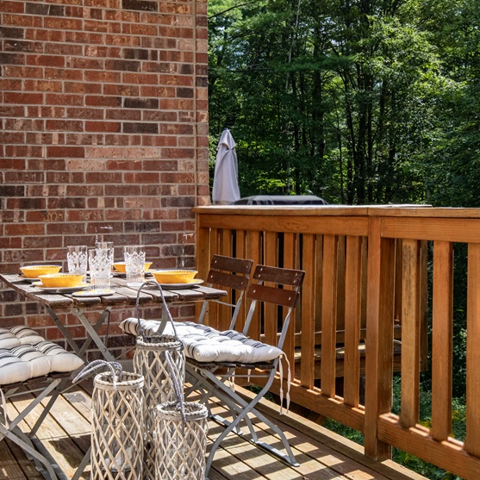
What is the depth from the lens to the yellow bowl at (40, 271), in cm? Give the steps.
Edges: (20, 271), (61, 269)
True size across the line of sight ≈ 19.5 cm
Size in the image = √((61 − 20)² + (271 − 269)²) = 41 px
Focal length ≈ 770 px
Distance from the camera = focal length × true size / size in the image = 770 × 19.5 / 41 = 366.2 cm
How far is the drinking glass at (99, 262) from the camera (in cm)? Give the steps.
Edges: (101, 241), (101, 289)
True size across the line of sight ≈ 20.5 cm
Size in the image = 289 − 241 = 48 px
Distance from the camera = focal length × true size / size in the image = 770 × 20.5 / 48 = 328.9 cm
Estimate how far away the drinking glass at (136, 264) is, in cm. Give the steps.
Edges: (134, 245), (134, 287)
True size across the line of sight ≈ 18.9 cm
Size in the image = 287 − 245 = 42 px
Distance from the camera = focal length × true size / size in the image = 770 × 18.9 / 42 = 346.5 cm
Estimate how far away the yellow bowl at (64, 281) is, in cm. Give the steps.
Edges: (39, 280), (84, 279)
True size across the line of sight ≈ 19.2 cm
Size in the image = √((84 − 39)² + (280 − 279)²) = 45 px
Distance from the camera = focal length × true size / size in the image = 770 × 19.2 / 45 = 328.5 cm
